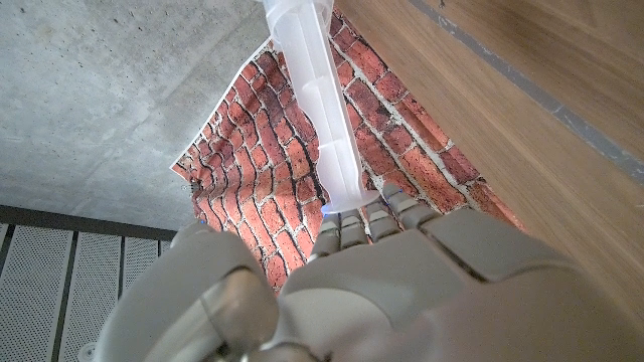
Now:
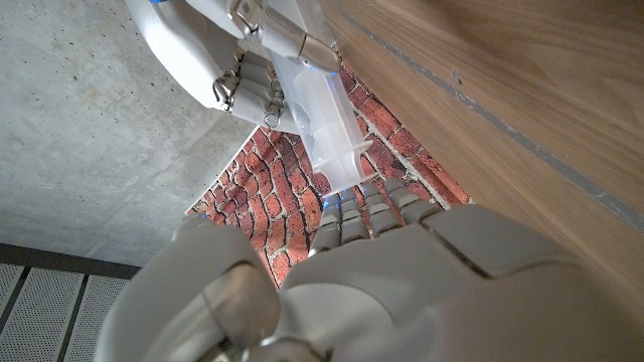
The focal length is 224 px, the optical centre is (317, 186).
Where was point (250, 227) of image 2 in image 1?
[237, 179]
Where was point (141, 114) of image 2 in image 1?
[108, 57]
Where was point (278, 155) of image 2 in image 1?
[262, 105]
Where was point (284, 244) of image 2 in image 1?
[271, 192]
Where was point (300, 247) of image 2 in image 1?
[287, 194]
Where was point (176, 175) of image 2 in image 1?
[156, 128]
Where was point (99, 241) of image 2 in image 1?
[83, 199]
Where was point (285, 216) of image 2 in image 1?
[272, 167]
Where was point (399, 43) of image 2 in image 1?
out of view
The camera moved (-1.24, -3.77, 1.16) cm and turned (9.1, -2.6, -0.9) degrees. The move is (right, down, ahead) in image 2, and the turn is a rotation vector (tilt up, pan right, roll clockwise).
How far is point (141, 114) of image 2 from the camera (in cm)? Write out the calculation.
In image 1: (108, 57)
Lens distortion: small, but non-square pixels can throw off triangulation
Estimated depth ≈ 79.3 cm
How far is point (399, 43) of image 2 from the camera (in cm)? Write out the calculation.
In image 1: out of view, so can't triangulate
Estimated depth ≈ 38.7 cm
